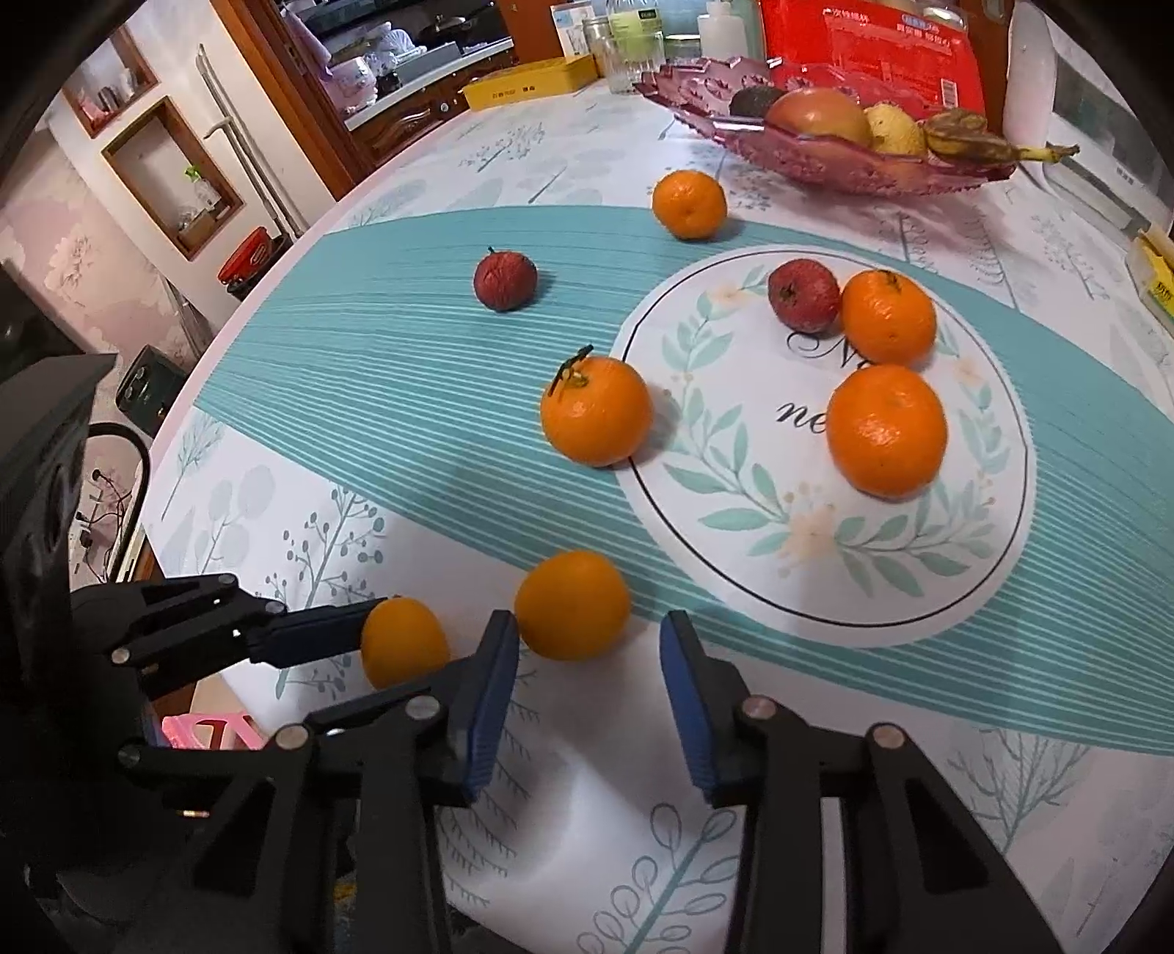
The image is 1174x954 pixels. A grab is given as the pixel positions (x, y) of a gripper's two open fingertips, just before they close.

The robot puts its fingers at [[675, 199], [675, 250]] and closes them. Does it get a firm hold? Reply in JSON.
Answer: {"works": true}

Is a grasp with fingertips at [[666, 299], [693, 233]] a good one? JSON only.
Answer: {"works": false, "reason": "finger_hits_object"}

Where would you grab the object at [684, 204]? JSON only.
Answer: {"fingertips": [[625, 222], [752, 218]]}

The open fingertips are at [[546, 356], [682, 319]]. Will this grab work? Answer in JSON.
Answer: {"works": false, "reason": "misses"}

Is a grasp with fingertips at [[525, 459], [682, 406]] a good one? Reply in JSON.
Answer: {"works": true}

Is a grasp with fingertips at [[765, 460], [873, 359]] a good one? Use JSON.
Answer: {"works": false, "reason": "blocked"}

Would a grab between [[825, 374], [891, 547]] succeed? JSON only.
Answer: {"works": true}

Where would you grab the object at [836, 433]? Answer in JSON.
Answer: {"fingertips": [[803, 397], [945, 506]]}

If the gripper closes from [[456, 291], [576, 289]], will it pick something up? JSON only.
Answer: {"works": true}

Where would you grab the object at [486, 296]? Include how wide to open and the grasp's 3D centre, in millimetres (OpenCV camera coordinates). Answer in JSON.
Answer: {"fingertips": [[462, 315], [558, 271]], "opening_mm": 56, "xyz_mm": [-41, -112, 215]}

